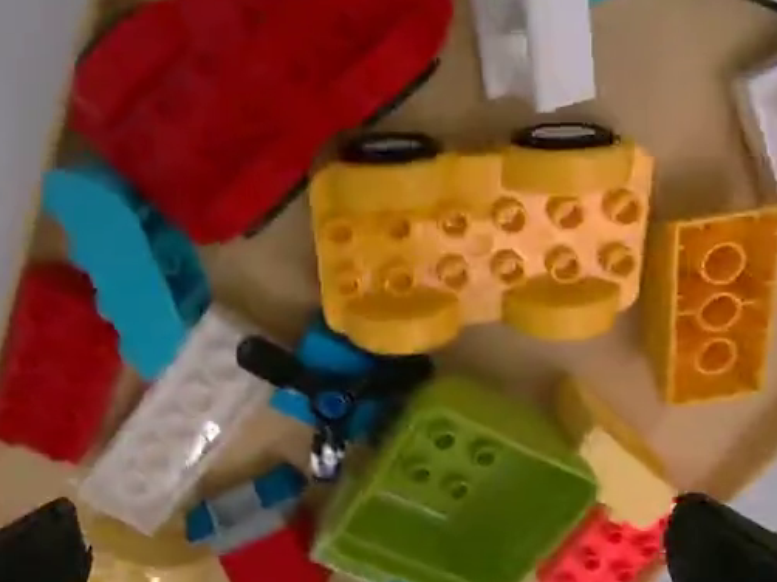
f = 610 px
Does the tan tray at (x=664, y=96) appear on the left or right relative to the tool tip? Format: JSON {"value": "right"}
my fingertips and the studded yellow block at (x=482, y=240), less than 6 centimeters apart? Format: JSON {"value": false}
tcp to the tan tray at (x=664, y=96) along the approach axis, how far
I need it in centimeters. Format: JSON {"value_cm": 12.0}
